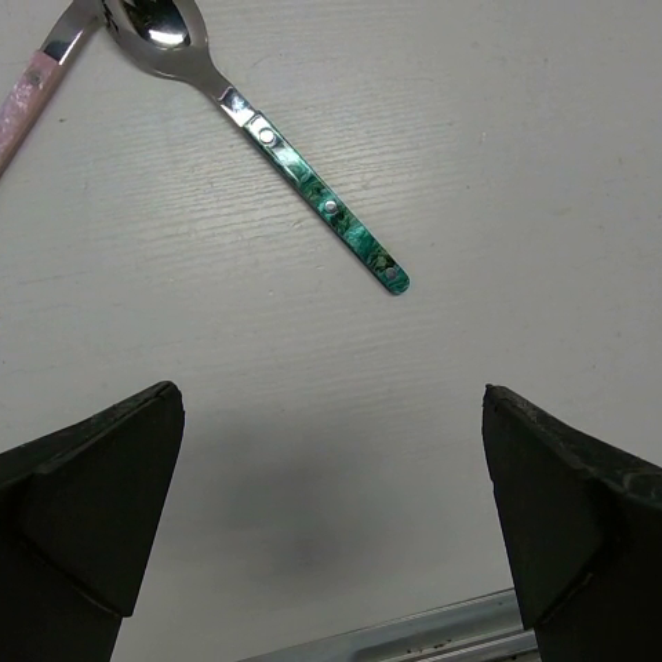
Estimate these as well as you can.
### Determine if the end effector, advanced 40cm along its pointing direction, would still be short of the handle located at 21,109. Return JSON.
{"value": false}

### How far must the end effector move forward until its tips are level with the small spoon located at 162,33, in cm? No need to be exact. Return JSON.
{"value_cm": 18}

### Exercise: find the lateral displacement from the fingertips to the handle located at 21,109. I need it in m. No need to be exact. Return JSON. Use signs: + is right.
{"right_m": -0.15}

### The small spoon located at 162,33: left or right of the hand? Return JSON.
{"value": "left"}

